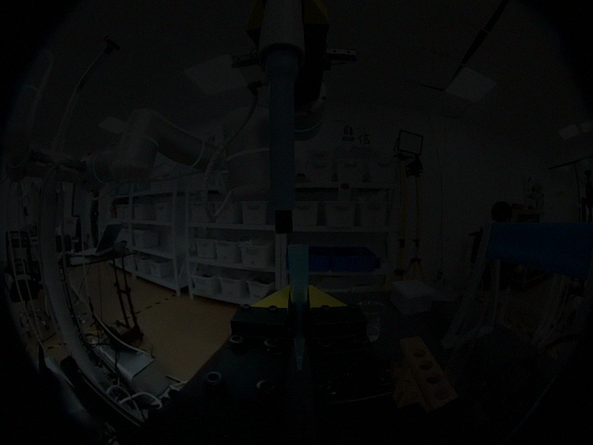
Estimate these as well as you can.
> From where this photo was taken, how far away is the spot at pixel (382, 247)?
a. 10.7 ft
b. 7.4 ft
b
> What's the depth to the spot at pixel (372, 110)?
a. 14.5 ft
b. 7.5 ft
b
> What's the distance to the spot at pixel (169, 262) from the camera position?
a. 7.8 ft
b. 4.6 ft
a
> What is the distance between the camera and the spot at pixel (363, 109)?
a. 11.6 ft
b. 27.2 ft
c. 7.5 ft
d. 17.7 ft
c
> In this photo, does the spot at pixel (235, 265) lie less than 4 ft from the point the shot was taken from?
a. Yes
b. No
b
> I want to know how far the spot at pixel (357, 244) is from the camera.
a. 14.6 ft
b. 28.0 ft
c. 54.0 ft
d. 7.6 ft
d
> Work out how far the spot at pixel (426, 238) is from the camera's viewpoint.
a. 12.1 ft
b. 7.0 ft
b
